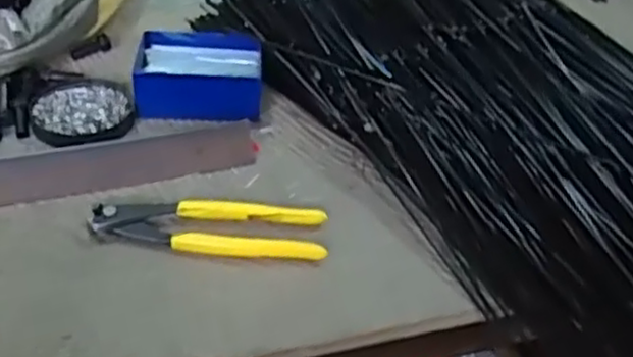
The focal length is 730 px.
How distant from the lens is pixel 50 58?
2.167 ft

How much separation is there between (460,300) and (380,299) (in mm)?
53

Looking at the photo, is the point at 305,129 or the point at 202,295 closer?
the point at 202,295

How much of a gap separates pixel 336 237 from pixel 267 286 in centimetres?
6.9

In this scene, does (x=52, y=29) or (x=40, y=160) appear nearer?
(x=40, y=160)

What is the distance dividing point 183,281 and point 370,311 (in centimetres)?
12.5

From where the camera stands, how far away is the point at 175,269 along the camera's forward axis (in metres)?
0.492

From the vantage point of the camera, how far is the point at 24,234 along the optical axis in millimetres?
506

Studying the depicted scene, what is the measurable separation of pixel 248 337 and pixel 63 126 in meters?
0.263

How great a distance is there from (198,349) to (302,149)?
8.51 inches

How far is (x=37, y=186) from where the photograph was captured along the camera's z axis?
21.52 inches

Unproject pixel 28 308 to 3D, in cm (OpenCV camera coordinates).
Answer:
(-18.1, 8.2, 45.5)

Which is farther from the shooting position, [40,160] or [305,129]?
[305,129]

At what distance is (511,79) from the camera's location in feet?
1.909

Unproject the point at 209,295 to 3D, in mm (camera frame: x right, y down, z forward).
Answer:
(-71, 77, 485)

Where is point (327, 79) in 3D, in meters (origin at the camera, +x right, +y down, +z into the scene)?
(0.010, -0.086, 0.631)

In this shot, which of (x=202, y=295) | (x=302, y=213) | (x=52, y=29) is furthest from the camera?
(x=52, y=29)

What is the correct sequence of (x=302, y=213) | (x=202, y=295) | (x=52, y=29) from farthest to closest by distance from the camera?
(x=52, y=29) > (x=302, y=213) > (x=202, y=295)

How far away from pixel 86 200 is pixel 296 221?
15.7 centimetres

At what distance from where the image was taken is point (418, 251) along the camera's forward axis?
52.5 cm

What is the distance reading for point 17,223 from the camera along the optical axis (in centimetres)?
51.6

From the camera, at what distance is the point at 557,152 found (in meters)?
0.530

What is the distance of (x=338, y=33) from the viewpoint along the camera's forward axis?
651 mm
